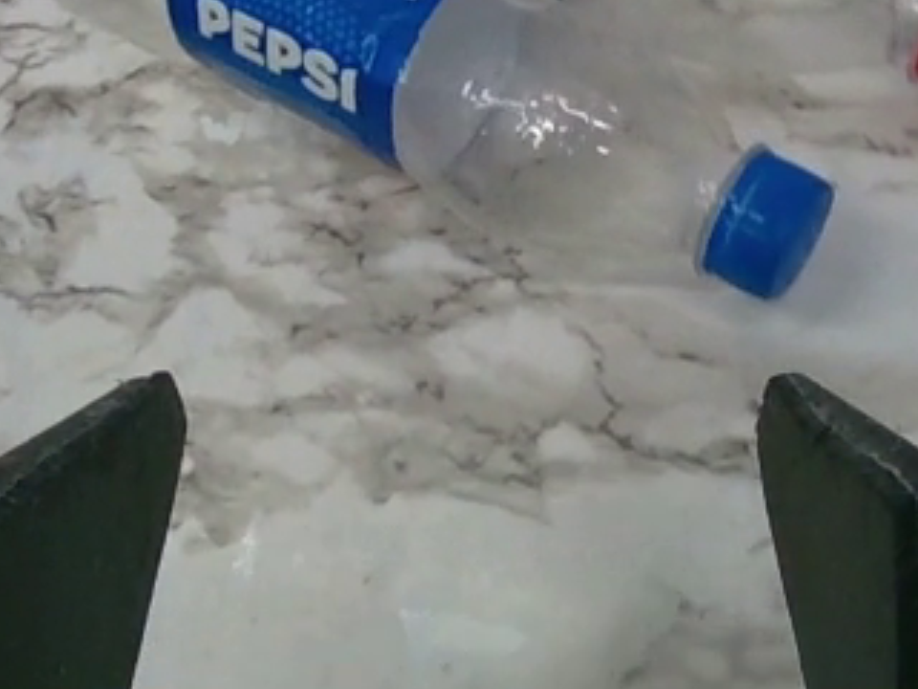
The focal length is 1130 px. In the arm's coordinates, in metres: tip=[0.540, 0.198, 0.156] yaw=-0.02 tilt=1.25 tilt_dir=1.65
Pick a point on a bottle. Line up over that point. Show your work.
Bottle: pixel (572, 147)
Spot straight below the gripper: (647, 530)
Offset right in the image: about -0.005 m
Offset up in the image: about 0.083 m
Image right, in the arm's axes = (cos(yaw), sin(yaw)) = (cos(-0.02), sin(-0.02)) = (1.000, -0.020)
Image up, in the arm's axes = (-sin(yaw), cos(yaw)) = (0.020, 1.000)
Move = offset right * image right + offset up * image up = -0.005 * (1.000, -0.020) + 0.083 * (0.020, 1.000) = (-0.003, 0.083) m
Target = tip + move = (0.540, 0.198) + (-0.003, 0.083) = (0.537, 0.281) m
Distance to move = sqrt((-0.003)^2 + 0.083^2) = 0.083 m
Already lined up (within 0.02 m)? 0.083 >= 0.02, so no
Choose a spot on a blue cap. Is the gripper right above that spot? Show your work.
Blue cap: pixel (770, 219)
Spot straight below the gripper: (647, 530)
Offset right in the image: about 0.038 m
Offset up in the image: about 0.057 m
Image right, in the arm's axes = (cos(yaw), sin(yaw)) = (cos(-0.02), sin(-0.02)) = (1.000, -0.020)
Image up, in the arm's axes = (-sin(yaw), cos(yaw)) = (0.020, 1.000)
Move = offset right * image right + offset up * image up = 0.038 * (1.000, -0.020) + 0.057 * (0.020, 1.000) = (0.039, 0.056) m
Target = tip + move = (0.540, 0.198) + (0.039, 0.056) = (0.579, 0.254) m
Distance to move = sqrt(0.039^2 + 0.056^2) = 0.068 m
Lined up (within 0.02 m)? 0.068 >= 0.02, so no
